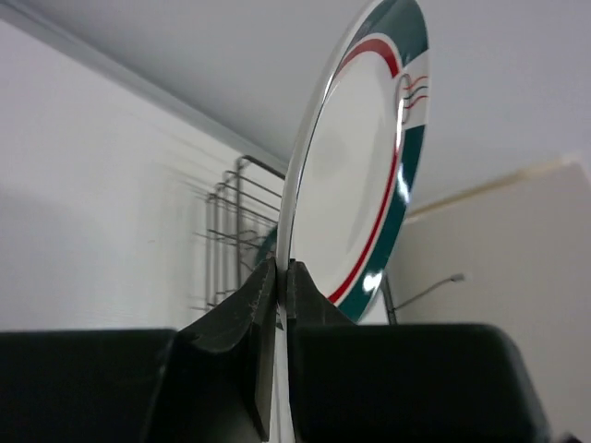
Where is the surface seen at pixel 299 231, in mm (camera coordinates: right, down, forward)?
(0, 5, 184)

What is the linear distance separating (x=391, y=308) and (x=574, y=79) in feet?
2.55

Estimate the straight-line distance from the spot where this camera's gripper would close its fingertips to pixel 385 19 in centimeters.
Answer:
13.5

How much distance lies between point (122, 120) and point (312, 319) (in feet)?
1.62

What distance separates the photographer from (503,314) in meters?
0.98

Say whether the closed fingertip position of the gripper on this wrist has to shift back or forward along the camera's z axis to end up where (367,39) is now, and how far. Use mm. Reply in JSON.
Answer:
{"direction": "forward", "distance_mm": 29}

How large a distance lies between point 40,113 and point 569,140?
43.06 inches

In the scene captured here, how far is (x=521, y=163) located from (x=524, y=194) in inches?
3.99

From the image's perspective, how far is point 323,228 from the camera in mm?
203

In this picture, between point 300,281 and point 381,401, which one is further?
point 300,281

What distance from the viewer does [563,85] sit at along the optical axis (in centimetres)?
72.4

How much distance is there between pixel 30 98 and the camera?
0.40 m

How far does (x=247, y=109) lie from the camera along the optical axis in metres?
0.70

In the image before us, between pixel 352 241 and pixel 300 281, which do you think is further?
pixel 352 241

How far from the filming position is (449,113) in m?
0.77

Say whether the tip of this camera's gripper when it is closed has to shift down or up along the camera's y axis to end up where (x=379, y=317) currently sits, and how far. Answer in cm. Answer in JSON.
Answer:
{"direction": "down", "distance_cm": 22.4}

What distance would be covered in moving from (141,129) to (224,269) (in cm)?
23.3

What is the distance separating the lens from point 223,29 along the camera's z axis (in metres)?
0.55

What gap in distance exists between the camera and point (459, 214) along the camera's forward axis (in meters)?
1.14

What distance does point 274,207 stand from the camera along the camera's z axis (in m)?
0.70

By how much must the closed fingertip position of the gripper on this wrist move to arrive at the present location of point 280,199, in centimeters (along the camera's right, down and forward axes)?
(-3.0, -6.3, 57.4)

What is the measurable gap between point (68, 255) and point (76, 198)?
0.07 metres

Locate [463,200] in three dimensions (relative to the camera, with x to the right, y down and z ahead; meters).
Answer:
(0.522, -0.067, 1.144)

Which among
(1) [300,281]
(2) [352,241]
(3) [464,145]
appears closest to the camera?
(1) [300,281]

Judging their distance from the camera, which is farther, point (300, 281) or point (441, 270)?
point (441, 270)

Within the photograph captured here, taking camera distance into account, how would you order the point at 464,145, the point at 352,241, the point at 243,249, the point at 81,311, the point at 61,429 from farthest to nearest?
the point at 464,145 → the point at 243,249 → the point at 81,311 → the point at 352,241 → the point at 61,429

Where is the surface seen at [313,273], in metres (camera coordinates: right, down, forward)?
(0.008, 0.029, 0.205)
